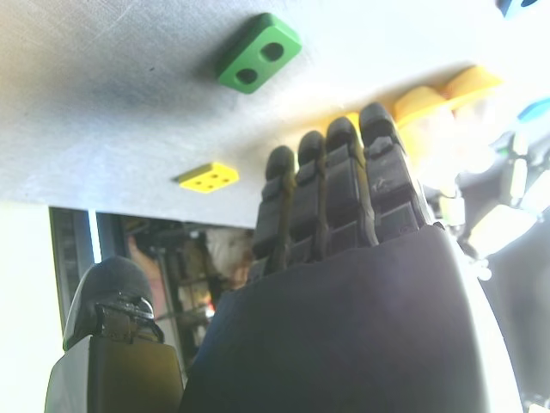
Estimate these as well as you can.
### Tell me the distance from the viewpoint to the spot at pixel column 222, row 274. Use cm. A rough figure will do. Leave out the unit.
156

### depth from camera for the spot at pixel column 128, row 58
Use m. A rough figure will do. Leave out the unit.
0.13

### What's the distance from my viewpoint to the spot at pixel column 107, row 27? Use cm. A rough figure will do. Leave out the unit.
11

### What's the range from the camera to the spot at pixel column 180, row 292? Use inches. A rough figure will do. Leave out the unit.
59

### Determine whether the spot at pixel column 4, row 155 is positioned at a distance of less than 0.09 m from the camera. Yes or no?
no

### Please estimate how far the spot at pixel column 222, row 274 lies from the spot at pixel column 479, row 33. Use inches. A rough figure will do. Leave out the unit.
60

